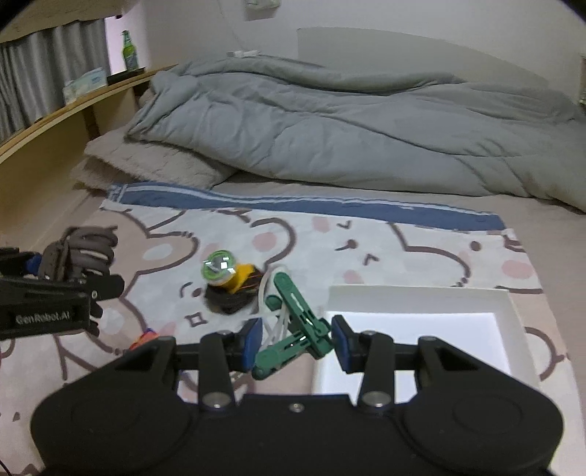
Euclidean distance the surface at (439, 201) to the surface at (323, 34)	81.2 cm
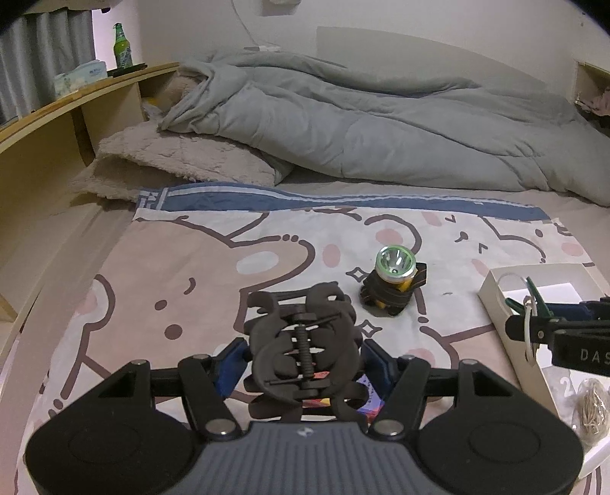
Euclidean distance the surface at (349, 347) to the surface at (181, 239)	41.3 cm
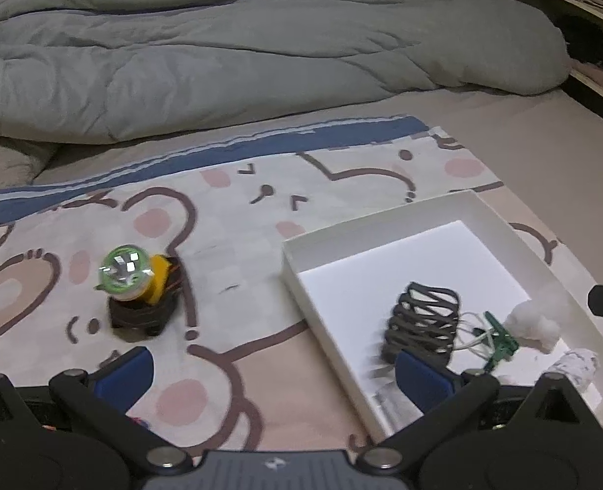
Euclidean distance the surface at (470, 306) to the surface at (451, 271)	5.1 cm
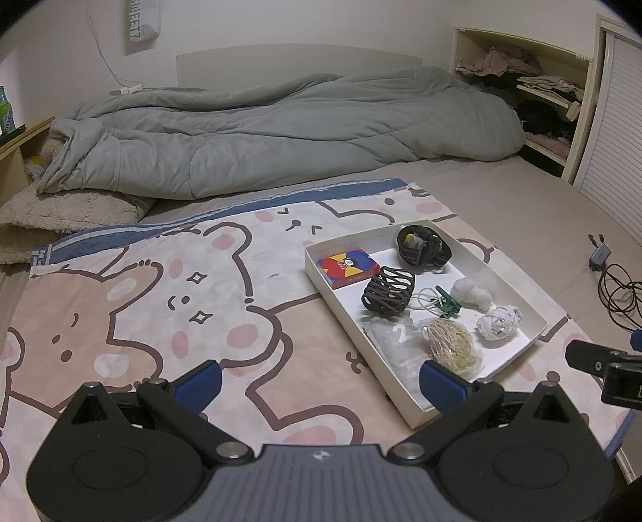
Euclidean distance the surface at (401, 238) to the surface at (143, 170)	60.1 cm
